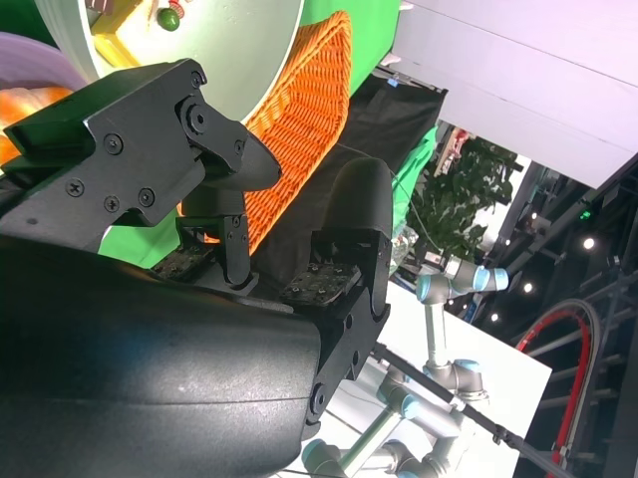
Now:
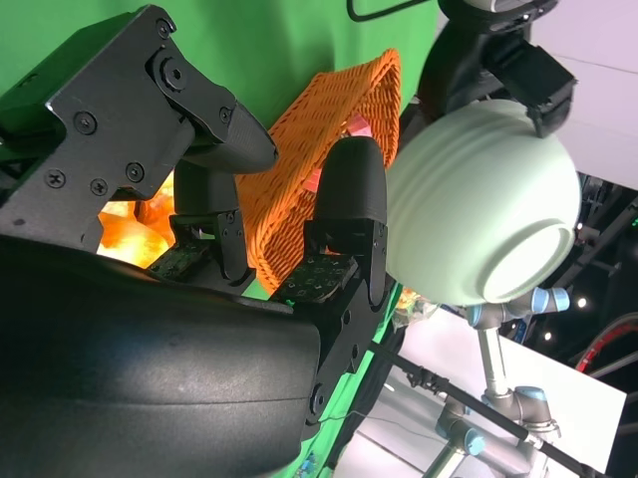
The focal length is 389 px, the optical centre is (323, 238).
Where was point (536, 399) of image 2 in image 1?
[472, 371]
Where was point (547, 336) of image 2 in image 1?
[494, 317]
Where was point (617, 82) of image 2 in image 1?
[579, 78]
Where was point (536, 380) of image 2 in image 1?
[474, 354]
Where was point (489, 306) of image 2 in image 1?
[436, 281]
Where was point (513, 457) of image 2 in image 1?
[445, 422]
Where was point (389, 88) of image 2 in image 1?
[340, 52]
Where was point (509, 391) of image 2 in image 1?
[448, 363]
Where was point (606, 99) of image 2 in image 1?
[568, 93]
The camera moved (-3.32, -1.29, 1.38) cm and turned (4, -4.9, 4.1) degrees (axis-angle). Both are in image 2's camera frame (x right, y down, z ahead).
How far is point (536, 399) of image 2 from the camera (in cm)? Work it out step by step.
Same point in image 1: (472, 371)
Lens distortion: small
With the camera's turn undone = (472, 371) rotated by (-4, 4.9, -4.1) degrees = (527, 395)
Parallax in x = 527 − 536 = -9 px, too small to triangulate
Estimated depth ≈ 147.1 cm
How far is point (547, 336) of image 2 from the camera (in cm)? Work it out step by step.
Same point in image 1: (494, 317)
Lens distortion: small
With the camera's turn undone = (494, 317) rotated by (-4, 4.9, -4.1) degrees = (545, 335)
Parallax in x = 545 − 547 = -2 px, too small to triangulate
Estimated depth ≈ 487.8 cm
